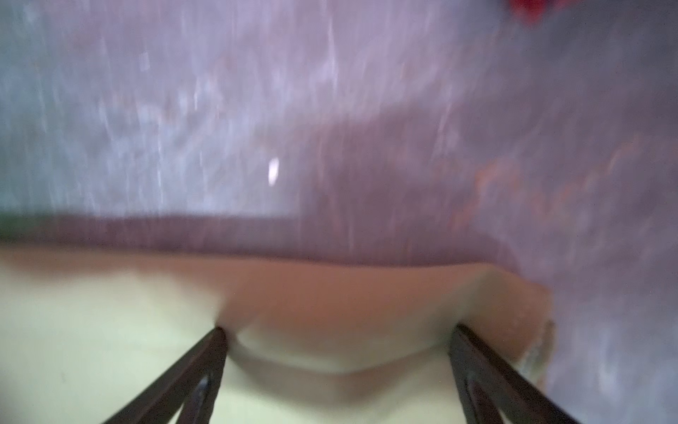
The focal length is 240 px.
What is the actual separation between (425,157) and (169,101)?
0.14 m

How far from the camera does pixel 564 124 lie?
94mm

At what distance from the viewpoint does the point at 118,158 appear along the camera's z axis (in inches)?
5.43

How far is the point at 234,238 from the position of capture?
0.12 metres

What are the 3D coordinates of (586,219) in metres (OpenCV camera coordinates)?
(0.098, 0.005, 0.092)

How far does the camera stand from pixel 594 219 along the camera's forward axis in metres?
0.09

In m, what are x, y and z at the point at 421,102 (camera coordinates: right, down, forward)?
(0.038, -0.043, 0.105)

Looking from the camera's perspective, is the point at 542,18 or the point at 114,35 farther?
the point at 114,35

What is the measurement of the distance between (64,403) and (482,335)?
224 mm

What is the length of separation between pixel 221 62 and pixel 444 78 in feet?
0.36

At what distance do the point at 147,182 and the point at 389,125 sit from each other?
134 millimetres

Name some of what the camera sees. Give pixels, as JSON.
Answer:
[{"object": "olive cloth", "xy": [109, 330]}]

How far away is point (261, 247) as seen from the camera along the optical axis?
0.392 ft

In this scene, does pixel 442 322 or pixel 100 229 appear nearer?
pixel 442 322

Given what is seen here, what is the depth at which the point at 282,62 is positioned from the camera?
0.12 meters

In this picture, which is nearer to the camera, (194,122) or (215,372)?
(215,372)

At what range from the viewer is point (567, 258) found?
0.09 meters

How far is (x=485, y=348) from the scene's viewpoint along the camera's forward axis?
0.08 m
